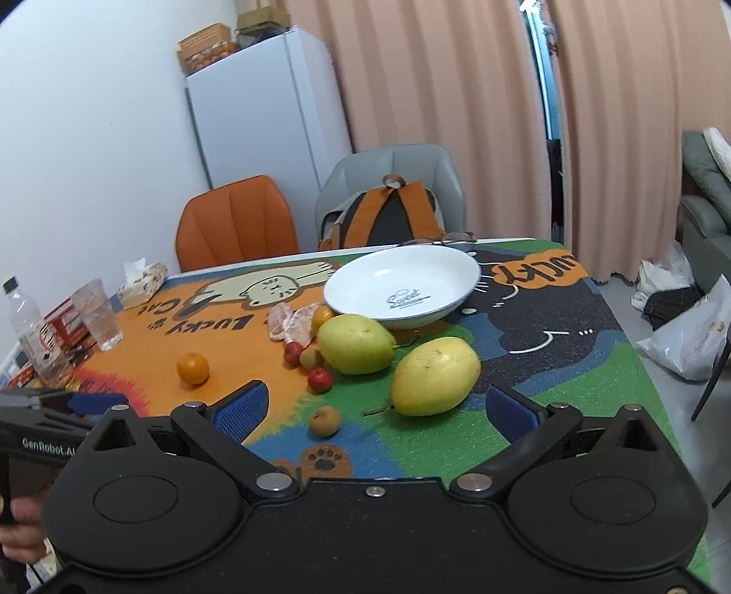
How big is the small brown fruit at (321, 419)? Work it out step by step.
True size: about 2.5 cm
Endpoints: (314, 412), (335, 433)
Size in the image = sqrt((335 - 314)^2 + (433 - 412)^2) = 30 px
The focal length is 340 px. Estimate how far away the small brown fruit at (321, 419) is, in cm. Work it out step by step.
Depth = focal length * true size / size in the image = 340 * 2.5 / 30 = 28.3 cm
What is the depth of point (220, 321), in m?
0.515
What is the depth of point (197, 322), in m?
0.530
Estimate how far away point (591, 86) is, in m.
1.128
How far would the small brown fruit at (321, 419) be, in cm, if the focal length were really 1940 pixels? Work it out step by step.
Depth = focal length * true size / size in the image = 1940 * 2.5 / 30 = 161.7 cm
